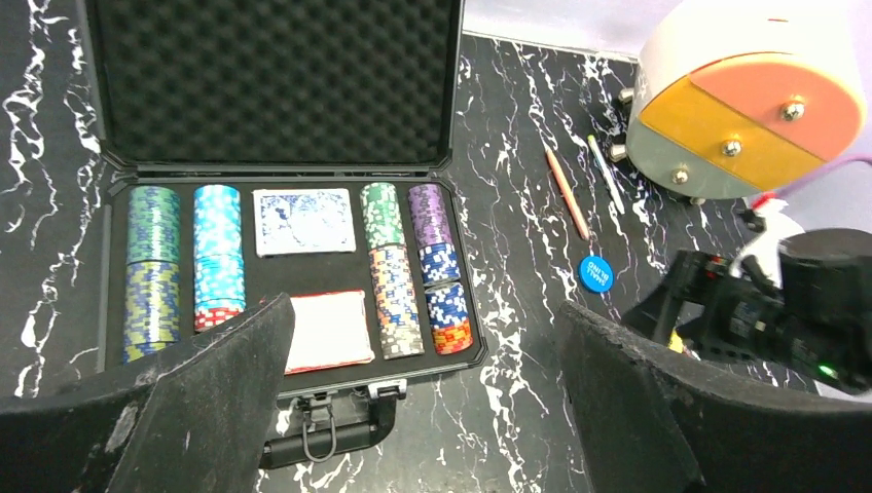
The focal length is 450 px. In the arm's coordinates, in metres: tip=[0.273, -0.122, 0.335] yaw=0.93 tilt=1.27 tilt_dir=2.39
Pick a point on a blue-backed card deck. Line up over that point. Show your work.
Blue-backed card deck: at (303, 223)
Where the gripper would land: (320, 379)
Gap right in the image ≈ -0.029 m
Gap up in the image ≈ 0.142 m
Image right, in the arm's axes = (cos(yaw), sin(yaw)) = (cos(0.93), sin(0.93)) = (0.598, 0.802)
Image up, in the arm's axes = (-sin(yaw), cos(yaw)) = (-0.802, 0.598)
Move = gap right × image right + gap up × image up = -0.029 × (0.598, 0.802) + 0.142 × (-0.802, 0.598) = (-0.131, 0.062) m
Target = tip + move = (0.273, -0.122) + (-0.131, 0.062) = (0.142, -0.060) m
Length of the move = √((-0.131)² + 0.062²) = 0.145 m
Lined up to begin with (within 0.02 m)? 0.145 ≥ 0.02, so no
